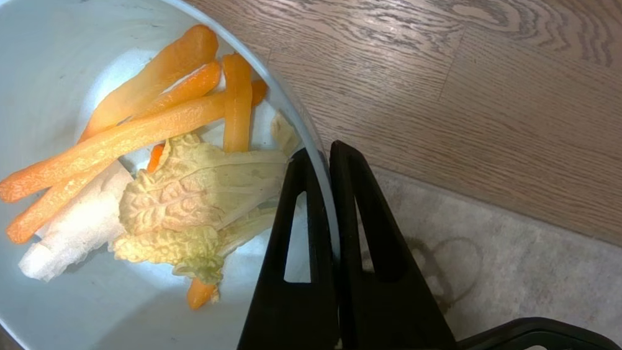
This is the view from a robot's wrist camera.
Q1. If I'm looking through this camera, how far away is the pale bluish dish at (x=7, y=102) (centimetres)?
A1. Estimated at 11.5 cm.

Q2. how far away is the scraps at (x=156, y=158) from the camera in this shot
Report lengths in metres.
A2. About 0.125 m.

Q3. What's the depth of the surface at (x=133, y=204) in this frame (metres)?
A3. 0.124 m from the camera.

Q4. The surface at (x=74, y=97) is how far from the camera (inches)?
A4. About 5.2 in.

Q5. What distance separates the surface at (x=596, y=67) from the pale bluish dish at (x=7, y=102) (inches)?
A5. Somewhere around 30.4 in.

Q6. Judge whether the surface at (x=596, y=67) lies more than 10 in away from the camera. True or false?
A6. True.

